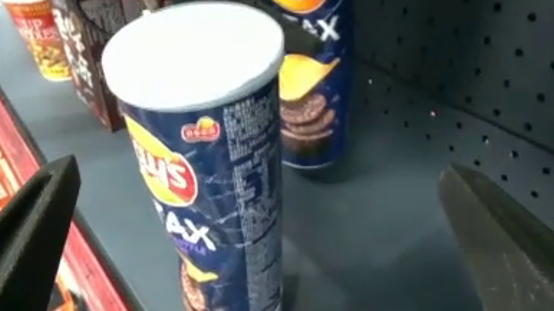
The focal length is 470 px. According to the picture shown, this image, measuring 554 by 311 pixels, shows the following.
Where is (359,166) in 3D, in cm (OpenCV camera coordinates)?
(7.4, 1.1, 43.4)

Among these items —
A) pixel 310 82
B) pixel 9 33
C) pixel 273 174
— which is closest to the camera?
pixel 273 174

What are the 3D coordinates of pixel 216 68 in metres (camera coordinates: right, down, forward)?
(-0.022, -0.031, 0.166)

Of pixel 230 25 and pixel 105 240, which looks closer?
pixel 230 25

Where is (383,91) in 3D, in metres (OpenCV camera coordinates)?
(0.097, -0.059, 0.449)

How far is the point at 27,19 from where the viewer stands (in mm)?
509

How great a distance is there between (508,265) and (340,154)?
0.943 feet

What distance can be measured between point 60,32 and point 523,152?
0.439m

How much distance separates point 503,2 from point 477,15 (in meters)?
0.019

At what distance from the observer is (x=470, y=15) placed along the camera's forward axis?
0.357m

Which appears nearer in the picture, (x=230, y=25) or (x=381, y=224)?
(x=230, y=25)

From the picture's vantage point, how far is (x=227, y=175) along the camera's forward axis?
0.185m

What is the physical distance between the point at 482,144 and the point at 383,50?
0.380 ft

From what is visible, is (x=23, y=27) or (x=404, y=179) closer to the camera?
(x=404, y=179)

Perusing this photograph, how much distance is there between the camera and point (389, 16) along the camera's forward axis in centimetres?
41.1

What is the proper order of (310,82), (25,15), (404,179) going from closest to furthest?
(310,82)
(404,179)
(25,15)

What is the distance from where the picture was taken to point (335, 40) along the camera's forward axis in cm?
31.5

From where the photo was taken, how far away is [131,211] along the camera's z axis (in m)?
0.399

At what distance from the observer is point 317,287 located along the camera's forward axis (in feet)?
1.122

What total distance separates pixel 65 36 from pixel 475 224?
0.463 metres

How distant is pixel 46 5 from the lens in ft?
1.633

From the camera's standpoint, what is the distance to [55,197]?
9.3 cm

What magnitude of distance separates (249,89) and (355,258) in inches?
9.23
